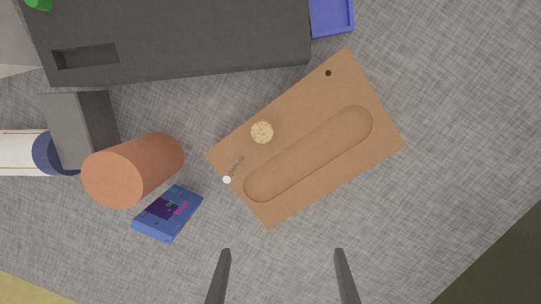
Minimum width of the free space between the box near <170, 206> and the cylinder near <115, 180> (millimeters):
11
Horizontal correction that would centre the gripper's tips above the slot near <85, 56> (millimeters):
184
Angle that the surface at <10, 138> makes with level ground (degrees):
53
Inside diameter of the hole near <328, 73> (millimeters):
5
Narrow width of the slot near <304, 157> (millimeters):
34
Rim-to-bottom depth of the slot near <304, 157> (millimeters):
3
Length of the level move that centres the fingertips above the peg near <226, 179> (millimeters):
45
